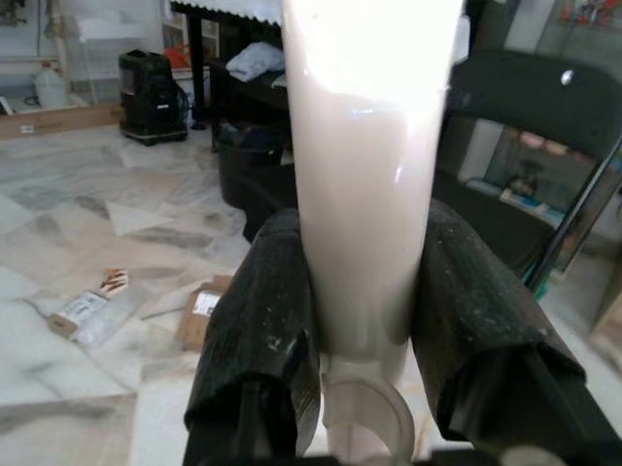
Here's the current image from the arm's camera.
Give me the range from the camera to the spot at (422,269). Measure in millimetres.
roughly 68 mm
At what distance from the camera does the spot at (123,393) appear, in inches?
roughly 35.6 in
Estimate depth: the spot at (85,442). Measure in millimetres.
roughly 823 mm
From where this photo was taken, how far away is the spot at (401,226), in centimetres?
roughly 6.2 cm
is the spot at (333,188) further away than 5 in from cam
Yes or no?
no
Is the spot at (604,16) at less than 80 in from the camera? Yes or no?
yes
